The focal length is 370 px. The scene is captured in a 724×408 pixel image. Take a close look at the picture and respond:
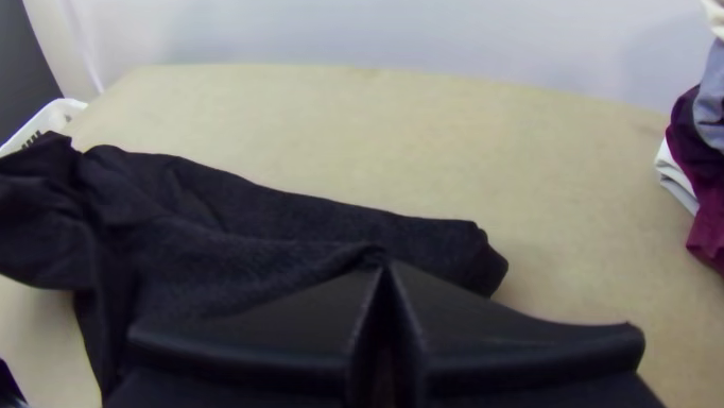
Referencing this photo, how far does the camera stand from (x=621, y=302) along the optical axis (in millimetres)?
161

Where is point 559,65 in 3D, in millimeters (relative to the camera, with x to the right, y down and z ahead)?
(228, -158, 354)

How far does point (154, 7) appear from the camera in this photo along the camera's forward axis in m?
0.579

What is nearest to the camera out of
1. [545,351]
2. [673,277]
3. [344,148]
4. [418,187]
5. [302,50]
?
[545,351]

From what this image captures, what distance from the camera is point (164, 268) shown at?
0.641 feet

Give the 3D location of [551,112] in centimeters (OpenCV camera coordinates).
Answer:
(16.8, -8.0, 28.6)

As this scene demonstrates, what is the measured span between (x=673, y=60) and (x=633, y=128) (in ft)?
0.463

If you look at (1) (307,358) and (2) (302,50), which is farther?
(2) (302,50)

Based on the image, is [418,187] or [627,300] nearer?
[627,300]

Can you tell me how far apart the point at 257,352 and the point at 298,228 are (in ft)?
0.569

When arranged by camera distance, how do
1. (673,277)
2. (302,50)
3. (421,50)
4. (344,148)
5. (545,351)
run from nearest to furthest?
(545,351)
(673,277)
(344,148)
(421,50)
(302,50)

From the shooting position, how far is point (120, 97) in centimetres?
54.6

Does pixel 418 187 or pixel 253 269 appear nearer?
pixel 253 269

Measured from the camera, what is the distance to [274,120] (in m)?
0.355

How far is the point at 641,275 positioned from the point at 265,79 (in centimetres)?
44.3

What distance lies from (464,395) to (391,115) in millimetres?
302

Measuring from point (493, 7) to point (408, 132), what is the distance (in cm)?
19.7

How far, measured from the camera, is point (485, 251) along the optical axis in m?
0.153

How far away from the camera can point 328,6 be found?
17.32 inches

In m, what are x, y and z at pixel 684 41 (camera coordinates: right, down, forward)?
(0.348, -0.170, 0.248)

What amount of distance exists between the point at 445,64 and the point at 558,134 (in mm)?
211

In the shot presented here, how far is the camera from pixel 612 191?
8.38 inches

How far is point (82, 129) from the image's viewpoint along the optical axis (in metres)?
0.497
